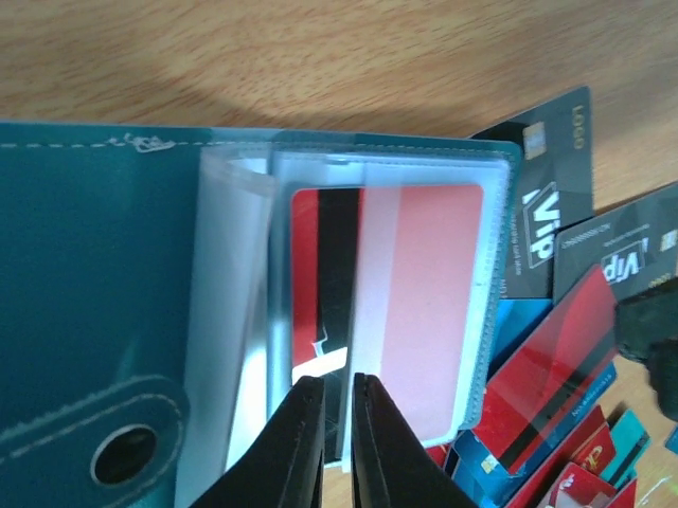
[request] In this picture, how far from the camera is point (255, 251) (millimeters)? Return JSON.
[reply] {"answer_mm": 92}
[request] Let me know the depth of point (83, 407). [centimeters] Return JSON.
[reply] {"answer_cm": 9.7}
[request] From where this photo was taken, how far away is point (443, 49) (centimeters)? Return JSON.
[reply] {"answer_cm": 11.5}
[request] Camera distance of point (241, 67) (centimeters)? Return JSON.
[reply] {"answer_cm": 9.6}
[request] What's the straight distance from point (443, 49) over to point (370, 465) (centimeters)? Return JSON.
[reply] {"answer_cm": 10.7}
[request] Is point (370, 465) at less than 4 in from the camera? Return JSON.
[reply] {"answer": true}
